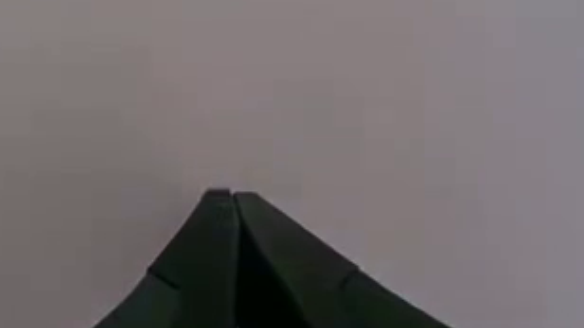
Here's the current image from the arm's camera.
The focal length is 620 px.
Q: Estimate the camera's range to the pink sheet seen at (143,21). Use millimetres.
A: 115
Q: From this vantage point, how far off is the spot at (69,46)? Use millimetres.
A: 110
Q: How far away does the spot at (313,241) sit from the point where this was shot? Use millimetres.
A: 88
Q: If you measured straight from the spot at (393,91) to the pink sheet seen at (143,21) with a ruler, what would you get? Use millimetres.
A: 52
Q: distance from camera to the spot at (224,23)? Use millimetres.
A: 120
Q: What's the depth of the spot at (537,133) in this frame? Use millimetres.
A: 138
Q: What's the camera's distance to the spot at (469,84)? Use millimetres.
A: 135
